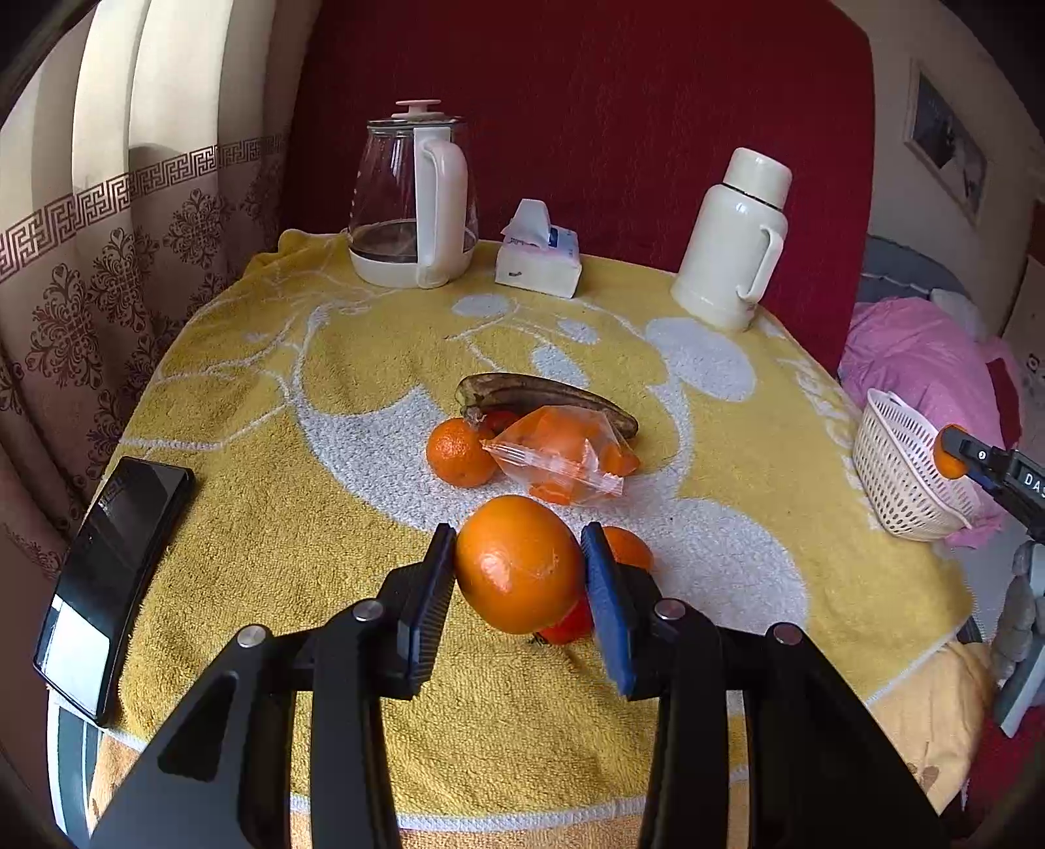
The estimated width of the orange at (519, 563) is 40 millimetres.
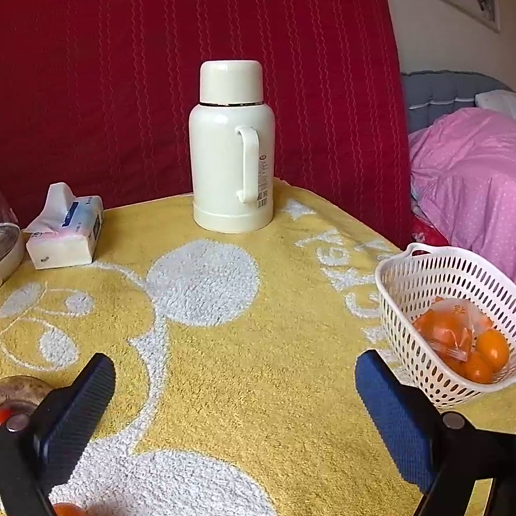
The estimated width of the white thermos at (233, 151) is 118 millimetres.
